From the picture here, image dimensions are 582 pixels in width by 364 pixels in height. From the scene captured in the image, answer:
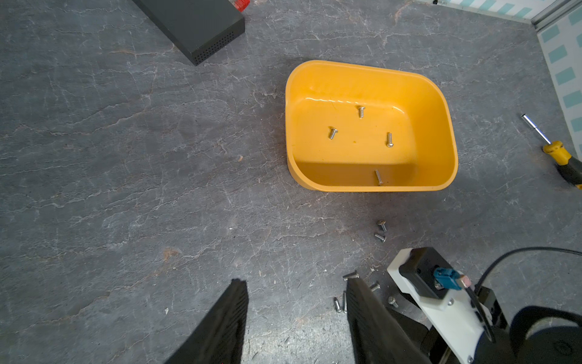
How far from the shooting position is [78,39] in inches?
10.71

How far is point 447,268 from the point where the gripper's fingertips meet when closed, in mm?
159

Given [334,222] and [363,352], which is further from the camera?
[334,222]

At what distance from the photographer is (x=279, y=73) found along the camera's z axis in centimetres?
32.6

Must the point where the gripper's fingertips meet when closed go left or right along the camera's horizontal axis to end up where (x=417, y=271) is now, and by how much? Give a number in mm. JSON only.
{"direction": "right", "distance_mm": 110}

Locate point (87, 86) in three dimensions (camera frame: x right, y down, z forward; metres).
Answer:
(-0.267, -0.109, 0.263)

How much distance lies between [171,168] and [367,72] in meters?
0.29

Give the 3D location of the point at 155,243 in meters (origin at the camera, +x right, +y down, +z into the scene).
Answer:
(-0.165, 0.075, 0.243)

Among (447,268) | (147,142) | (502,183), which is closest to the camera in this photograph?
(447,268)

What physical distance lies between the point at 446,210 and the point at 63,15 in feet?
2.05

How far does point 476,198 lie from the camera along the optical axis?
35.9cm

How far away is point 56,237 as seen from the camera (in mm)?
225

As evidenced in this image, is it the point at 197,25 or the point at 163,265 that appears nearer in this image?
the point at 163,265

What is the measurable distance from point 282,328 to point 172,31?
39.2 cm

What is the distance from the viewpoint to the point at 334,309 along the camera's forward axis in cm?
26.9

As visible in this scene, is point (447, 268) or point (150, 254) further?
point (150, 254)

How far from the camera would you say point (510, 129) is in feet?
1.36

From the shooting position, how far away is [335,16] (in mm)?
377

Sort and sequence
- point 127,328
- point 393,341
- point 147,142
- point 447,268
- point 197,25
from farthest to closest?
point 197,25, point 147,142, point 127,328, point 447,268, point 393,341

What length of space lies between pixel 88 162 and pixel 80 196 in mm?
38

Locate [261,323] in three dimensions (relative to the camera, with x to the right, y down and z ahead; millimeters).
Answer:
(-39, 168, 248)

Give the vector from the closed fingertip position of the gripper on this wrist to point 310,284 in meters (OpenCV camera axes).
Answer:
(0.022, 0.083, 0.175)

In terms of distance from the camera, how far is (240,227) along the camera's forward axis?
0.27 meters

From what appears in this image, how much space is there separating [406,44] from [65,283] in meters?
0.61

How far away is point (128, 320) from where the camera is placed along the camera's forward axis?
22.2cm

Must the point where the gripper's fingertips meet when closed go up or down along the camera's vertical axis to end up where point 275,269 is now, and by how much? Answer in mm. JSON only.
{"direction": "down", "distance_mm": 63}

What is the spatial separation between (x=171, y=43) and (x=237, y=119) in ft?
0.47
